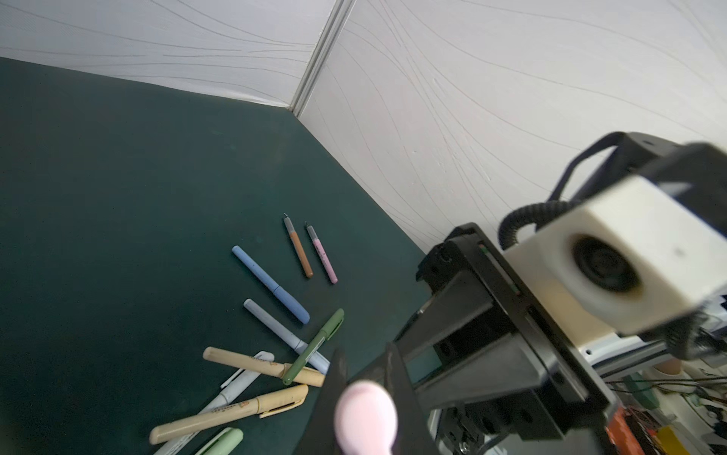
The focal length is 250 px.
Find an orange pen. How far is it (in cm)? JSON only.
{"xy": [299, 252], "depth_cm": 41.0}
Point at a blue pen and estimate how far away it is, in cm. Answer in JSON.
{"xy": [271, 285], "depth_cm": 33.9}
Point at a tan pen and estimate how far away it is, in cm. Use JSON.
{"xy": [259, 364], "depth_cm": 25.6}
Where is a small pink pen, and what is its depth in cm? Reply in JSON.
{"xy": [323, 258], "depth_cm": 43.1}
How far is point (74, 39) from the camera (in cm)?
38.8
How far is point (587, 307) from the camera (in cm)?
8.3
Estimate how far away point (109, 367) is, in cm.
21.3
